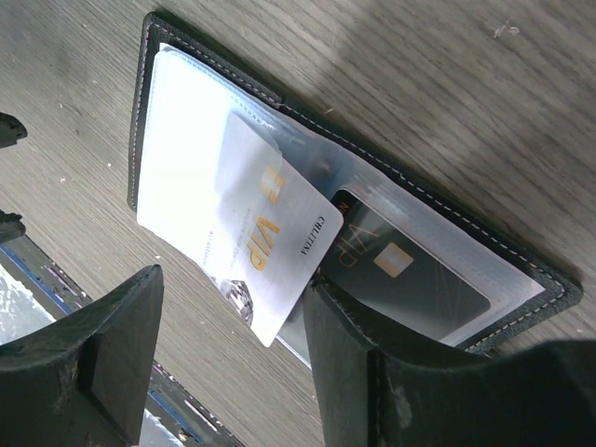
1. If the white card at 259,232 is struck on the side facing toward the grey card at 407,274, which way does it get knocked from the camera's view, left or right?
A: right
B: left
B
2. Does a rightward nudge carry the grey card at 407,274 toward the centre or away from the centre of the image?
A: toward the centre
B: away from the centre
B
